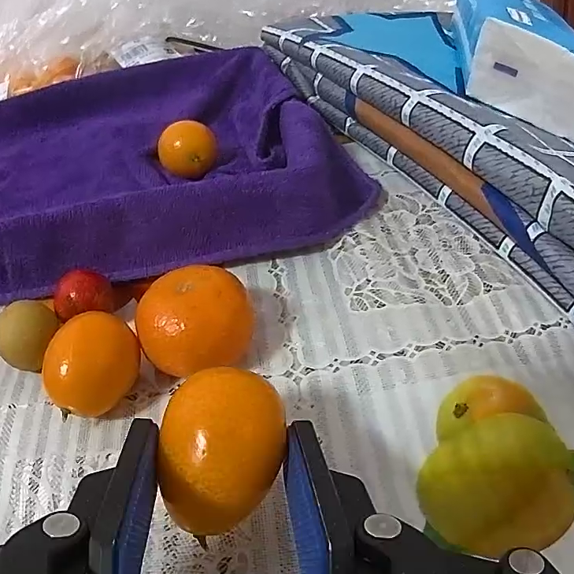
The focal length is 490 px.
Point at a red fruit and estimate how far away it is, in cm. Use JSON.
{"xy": [79, 291], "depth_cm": 17.9}
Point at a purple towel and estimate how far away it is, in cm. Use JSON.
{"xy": [53, 181], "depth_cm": 28.0}
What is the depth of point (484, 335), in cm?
15.8
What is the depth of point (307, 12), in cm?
37.9
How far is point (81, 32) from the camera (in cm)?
40.4
